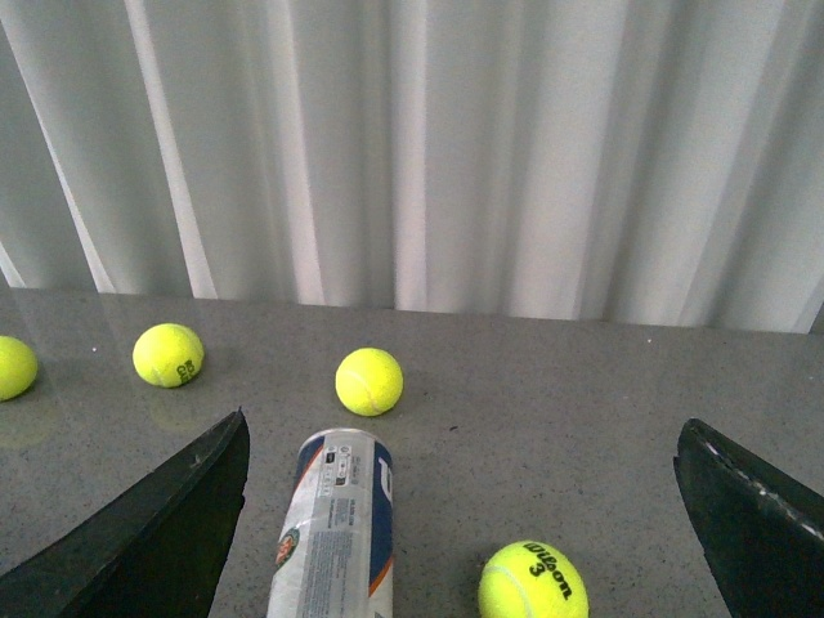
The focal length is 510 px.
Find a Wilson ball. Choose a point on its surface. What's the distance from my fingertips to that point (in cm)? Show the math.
Where the fingertips would meet: at (452, 430), depth: about 10.0 cm
Wilson ball: at (531, 583), depth: about 30.2 cm
Ahead = object depth - fingertip depth = 30.2 - 10.0 = 20.2 cm
Right of the fingertips: about 6.2 cm
Down from the fingertips: about 13.7 cm
Straight-line distance = sqrt(ahead^2 + right^2 + down^2) = sqrt(20.2^2 + 6.2^2 + 13.7^2) = 25.2 cm
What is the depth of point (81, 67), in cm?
59.4
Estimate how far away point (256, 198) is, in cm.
68.5
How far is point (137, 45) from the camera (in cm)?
54.8
